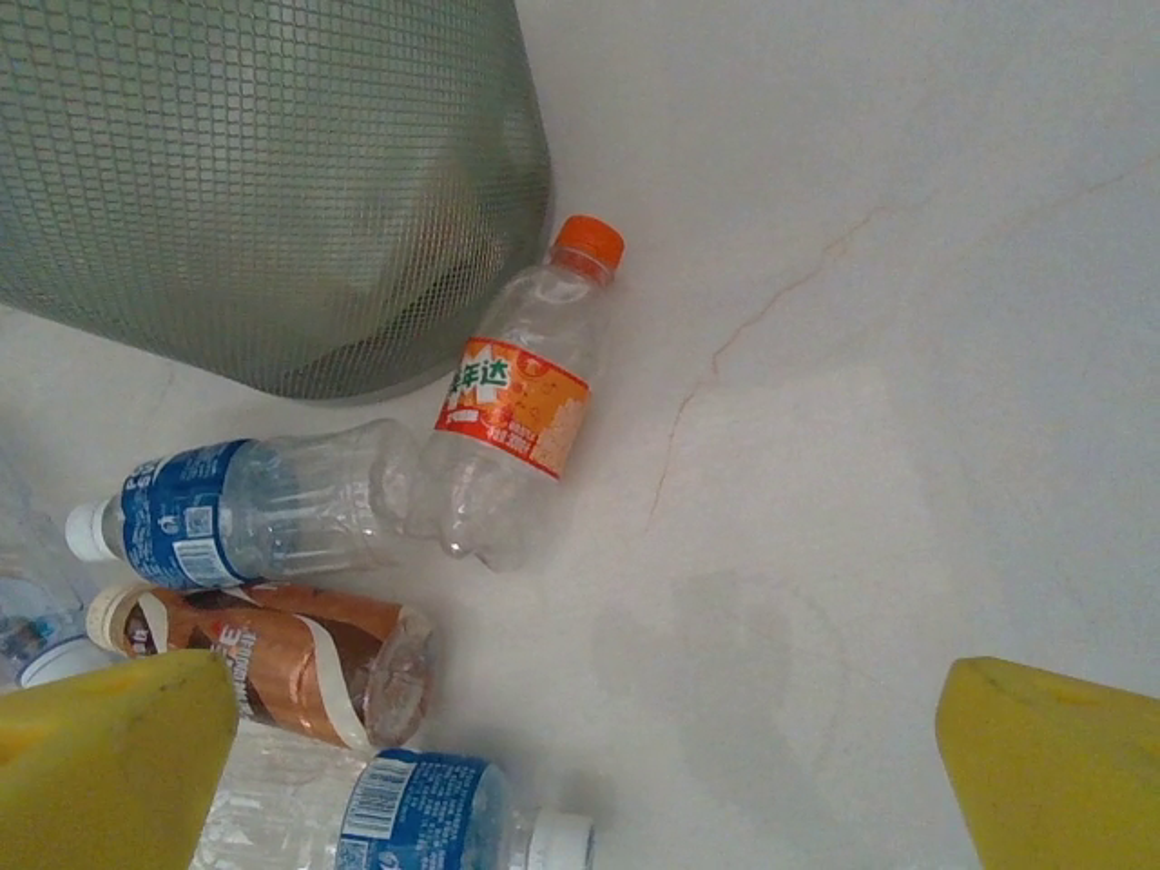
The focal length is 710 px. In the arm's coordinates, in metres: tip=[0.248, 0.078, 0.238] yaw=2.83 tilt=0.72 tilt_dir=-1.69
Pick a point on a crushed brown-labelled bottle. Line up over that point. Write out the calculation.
Crushed brown-labelled bottle: pixel (272, 653)
Where the gripper would land: (667, 633)
Offset right in the image: about -0.151 m
Offset up in the image: about -0.009 m
Image right, in the arm's axes = (cos(yaw), sin(yaw)) = (cos(2.83), sin(2.83)) = (-0.952, 0.307)
Image up, in the arm's axes = (-sin(yaw), cos(yaw)) = (-0.307, -0.952)
Move = offset right * image right + offset up * image up = -0.151 * (-0.952, 0.307) + (-0.009) * (-0.307, -0.952) = (0.147, -0.038) m
New position = tip + move = (0.248, 0.078) + (0.147, -0.038) = (0.395, 0.040) m
Length of the move = sqrt(0.147^2 + (-0.038)^2) = 0.152 m
Lined up to begin with (within 0.02 m)? 0.152 >= 0.02, so no
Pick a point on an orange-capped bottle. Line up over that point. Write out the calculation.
Orange-capped bottle: pixel (517, 399)
Where the gripper would land: (667, 633)
Offset right in the image: about -0.056 m
Offset up in the image: about 0.091 m
Image right, in the arm's axes = (cos(yaw), sin(yaw)) = (cos(2.83), sin(2.83)) = (-0.952, 0.307)
Image up, in the arm's axes = (-sin(yaw), cos(yaw)) = (-0.307, -0.952)
Move = offset right * image right + offset up * image up = -0.056 * (-0.952, 0.307) + 0.091 * (-0.307, -0.952) = (0.025, -0.104) m
New position = tip + move = (0.248, 0.078) + (0.025, -0.104) = (0.273, -0.026) m
Length of the move = sqrt(0.025^2 + (-0.104)^2) = 0.107 m
Lined up to begin with (within 0.02 m)? 0.107 >= 0.02, so no
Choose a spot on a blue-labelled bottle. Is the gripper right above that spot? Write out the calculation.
Blue-labelled bottle: pixel (254, 508)
Where the gripper would land: (667, 633)
Offset right in the image: about -0.166 m
Offset up in the image: about 0.048 m
Image right, in the arm's axes = (cos(yaw), sin(yaw)) = (cos(2.83), sin(2.83)) = (-0.952, 0.307)
Image up, in the arm's axes = (-sin(yaw), cos(yaw)) = (-0.307, -0.952)
Move = offset right * image right + offset up * image up = -0.166 * (-0.952, 0.307) + 0.048 * (-0.307, -0.952) = (0.143, -0.097) m
New position = tip + move = (0.248, 0.078) + (0.143, -0.097) = (0.391, -0.019) m
Length of the move = sqrt(0.143^2 + (-0.097)^2) = 0.173 m
Lined up (within 0.02 m)? 0.173 >= 0.02, so no
